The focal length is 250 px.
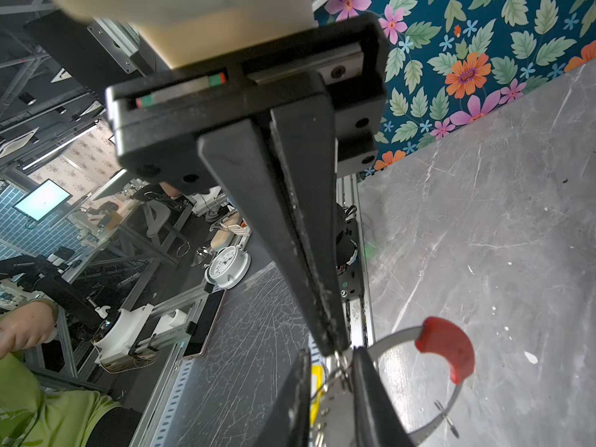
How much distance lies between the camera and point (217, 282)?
0.758 m

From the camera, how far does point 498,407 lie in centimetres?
25.7

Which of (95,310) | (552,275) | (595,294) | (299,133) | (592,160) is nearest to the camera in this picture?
(299,133)

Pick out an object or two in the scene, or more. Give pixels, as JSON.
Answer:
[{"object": "small split ring", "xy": [338, 357]}]

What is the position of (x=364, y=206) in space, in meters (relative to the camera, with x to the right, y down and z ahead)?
(0.171, -0.042, 0.617)

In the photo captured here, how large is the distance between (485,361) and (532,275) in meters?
0.128

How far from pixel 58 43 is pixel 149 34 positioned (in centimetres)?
84.6

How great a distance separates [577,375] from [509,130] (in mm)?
438

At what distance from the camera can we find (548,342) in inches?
10.15

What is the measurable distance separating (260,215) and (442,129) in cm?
74.5

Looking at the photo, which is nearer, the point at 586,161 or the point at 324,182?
the point at 324,182

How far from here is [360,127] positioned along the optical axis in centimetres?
11.4

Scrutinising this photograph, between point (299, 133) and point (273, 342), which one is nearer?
point (299, 133)

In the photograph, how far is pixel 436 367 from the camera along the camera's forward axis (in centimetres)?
31.8

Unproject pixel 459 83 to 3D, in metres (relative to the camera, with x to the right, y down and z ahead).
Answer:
(0.406, -0.329, 0.574)

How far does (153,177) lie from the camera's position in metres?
0.099

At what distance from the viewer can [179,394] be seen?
0.607 metres

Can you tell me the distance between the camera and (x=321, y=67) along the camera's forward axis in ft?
0.295
